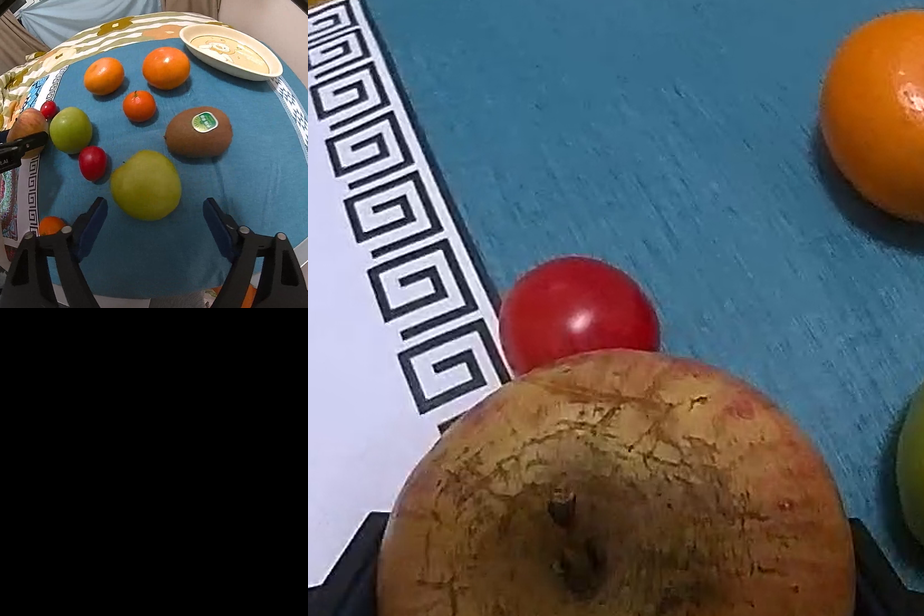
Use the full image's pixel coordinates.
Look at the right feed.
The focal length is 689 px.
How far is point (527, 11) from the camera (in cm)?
20.8
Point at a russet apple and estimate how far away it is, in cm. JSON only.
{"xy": [617, 591], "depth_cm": 8.0}
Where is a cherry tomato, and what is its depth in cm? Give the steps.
Position in the image: (580, 312)
Edges: (500, 323), (648, 297)
Span in the image = sqrt((648 - 500)^2 + (323 - 297)^2) = 150 px
Actual span: about 3.0 cm
Depth = focal length * actual span / span in the image = 689 * 3.0 / 150 = 13.8 cm
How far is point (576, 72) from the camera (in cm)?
19.5
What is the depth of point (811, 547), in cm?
8.6
